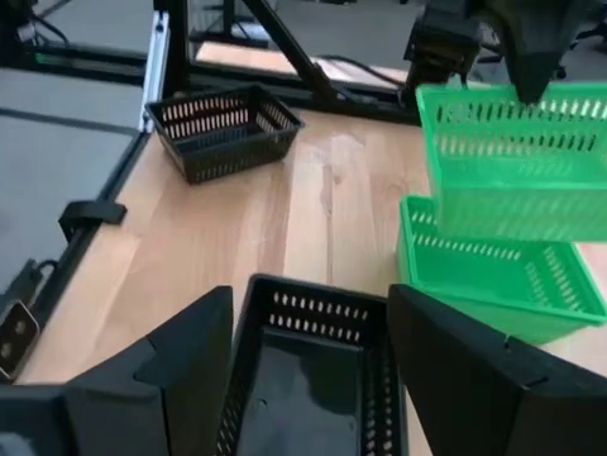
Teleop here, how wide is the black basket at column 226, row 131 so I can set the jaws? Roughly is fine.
15cm.
